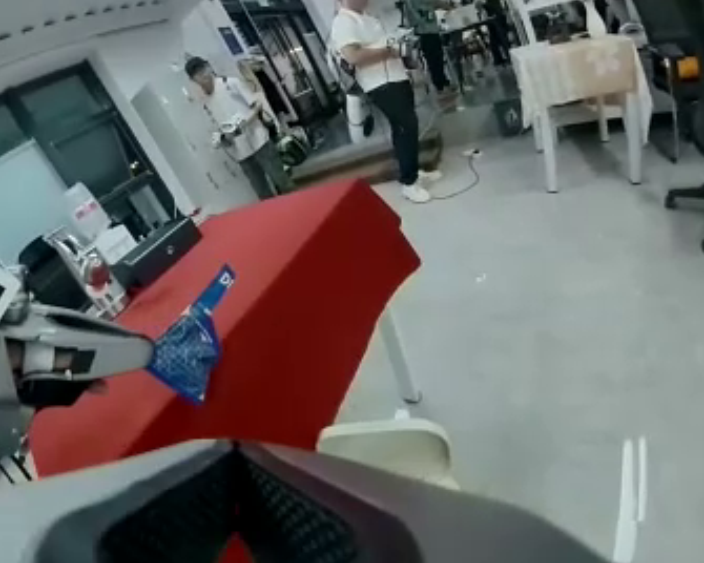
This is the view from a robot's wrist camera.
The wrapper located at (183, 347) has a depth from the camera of 0.26 m.
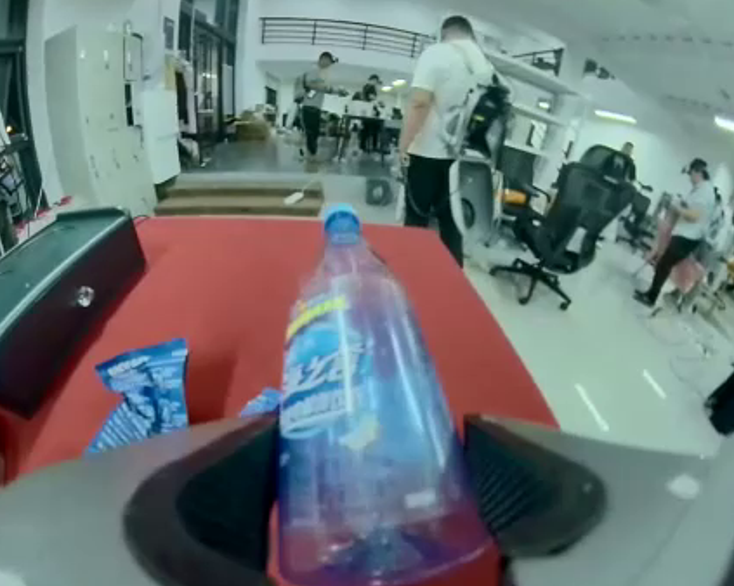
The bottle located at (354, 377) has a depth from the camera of 0.08 m.
